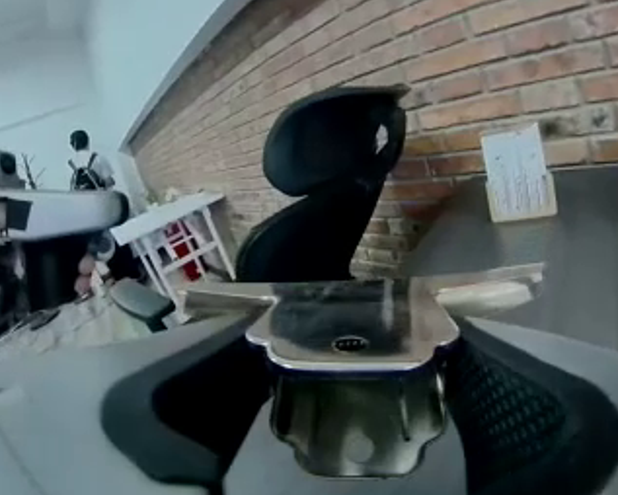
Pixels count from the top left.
1. Does the surface at (507, 205) or the surface at (605, 291) sit farther from the camera?
The surface at (507, 205)
2. Tell which is farther away: the surface at (410, 4) or the surface at (96, 45).
The surface at (96, 45)
3. Assess if the surface at (137, 262) is at a larger distance from the camera than the surface at (110, 96).
Yes
4. What's the distance to the surface at (435, 47) from the camera position?
0.485m
